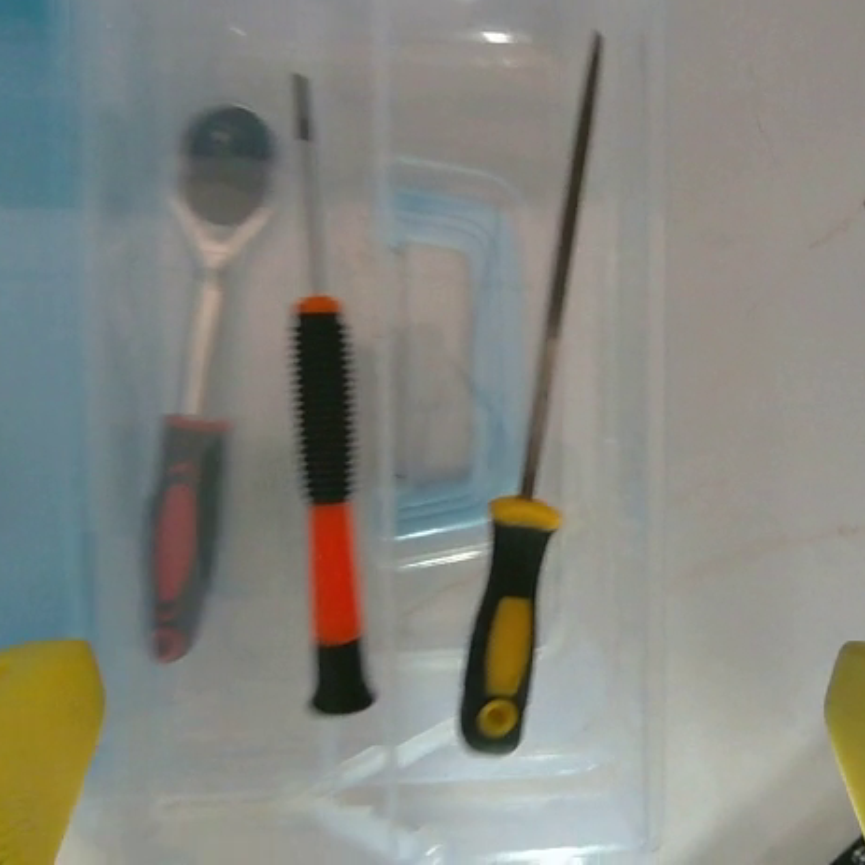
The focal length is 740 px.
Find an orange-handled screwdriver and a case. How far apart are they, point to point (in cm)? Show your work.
Orange-handled screwdriver: at (322, 346), depth ≈ 16.5 cm
Case: at (32, 99), depth ≈ 26.3 cm
Gap in the image plane ≈ 15.8 cm
Depth gap = 26.3 − 16.5 = 9.8 cm
Straight-line distance = √(gap in the image plane² + depth gap²) = √(15.8² + 9.8²) = 18.6 cm
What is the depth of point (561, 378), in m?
0.29
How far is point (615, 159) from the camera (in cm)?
28.4
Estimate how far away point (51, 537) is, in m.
0.27
